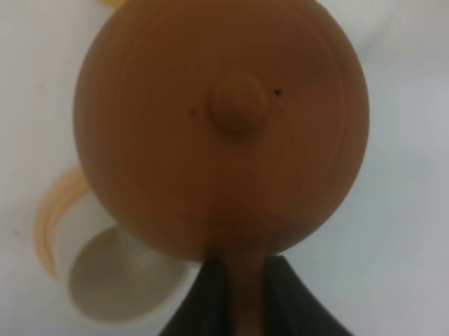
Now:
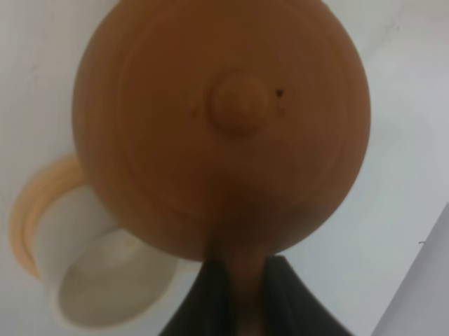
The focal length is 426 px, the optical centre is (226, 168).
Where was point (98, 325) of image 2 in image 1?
[111, 320]
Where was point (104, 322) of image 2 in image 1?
[118, 317]
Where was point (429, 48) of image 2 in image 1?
[434, 39]
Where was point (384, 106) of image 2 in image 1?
[396, 100]
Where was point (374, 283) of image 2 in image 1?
[430, 295]
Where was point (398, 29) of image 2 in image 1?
[394, 22]
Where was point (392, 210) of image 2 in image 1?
[432, 212]
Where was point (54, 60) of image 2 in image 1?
[57, 81]
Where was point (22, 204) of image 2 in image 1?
[42, 213]
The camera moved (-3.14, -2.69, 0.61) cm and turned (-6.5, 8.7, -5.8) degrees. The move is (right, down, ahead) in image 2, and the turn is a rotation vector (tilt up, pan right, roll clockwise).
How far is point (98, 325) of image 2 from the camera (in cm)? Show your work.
In image 1: (111, 320)
Lens distortion: small
Corrected for the turn = (111, 320) rotated by (6.5, -8.7, 5.8) degrees = (30, 259)
Parallax in x = 30 - 98 = -68 px
Pixels from centre = 30 - 226 = -196 px
Depth = (focal length × move right - pixels from centre × move ahead) / parallax = (426 × (-3.14) - (-196) × 0.61) / (-68) = (-1337.64 - (-119.56)) / (-68) = -1218.08 / (-68) = 17.9 cm
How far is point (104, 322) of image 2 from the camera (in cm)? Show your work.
In image 1: (118, 317)
Lens distortion: small
Corrected for the turn = (118, 317) rotated by (6.5, -8.7, 5.8) degrees = (38, 256)
Parallax in x = 38 - 104 = -66 px
Pixels from centre = 38 - 226 = -188 px
Depth = (focal length × move right - pixels from centre × move ahead) / parallax = (426 × (-3.14) - (-188) × 0.61) / (-66) = (-1337.64 - (-114.68)) / (-66) = -1222.96 / (-66) = 18.5 cm
